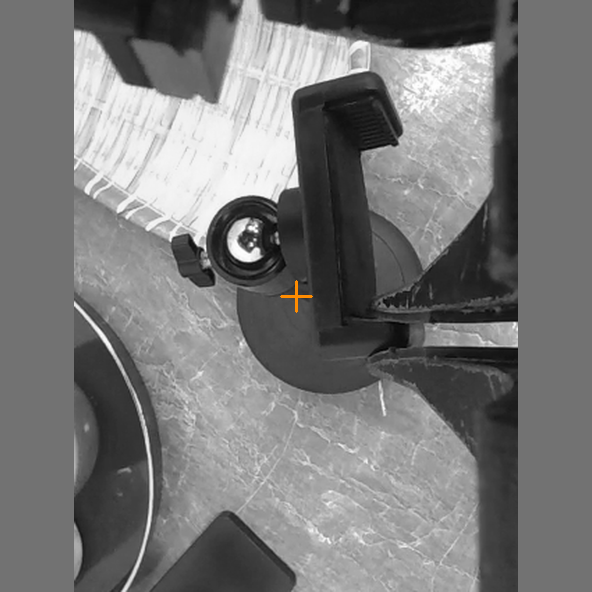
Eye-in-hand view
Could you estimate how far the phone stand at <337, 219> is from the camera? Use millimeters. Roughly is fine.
approx. 142 mm
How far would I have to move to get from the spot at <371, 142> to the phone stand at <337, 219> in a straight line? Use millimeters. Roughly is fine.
approx. 36 mm
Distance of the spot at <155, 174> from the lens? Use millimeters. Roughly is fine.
approx. 349 mm
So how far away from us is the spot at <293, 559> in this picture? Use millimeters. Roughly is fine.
approx. 357 mm
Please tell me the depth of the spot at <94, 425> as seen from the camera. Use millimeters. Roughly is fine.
approx. 354 mm
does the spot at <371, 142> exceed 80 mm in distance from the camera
yes
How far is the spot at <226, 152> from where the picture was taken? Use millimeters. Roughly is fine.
approx. 345 mm
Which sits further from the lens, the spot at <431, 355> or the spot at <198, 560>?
the spot at <198, 560>
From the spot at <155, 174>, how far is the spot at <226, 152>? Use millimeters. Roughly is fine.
approx. 47 mm
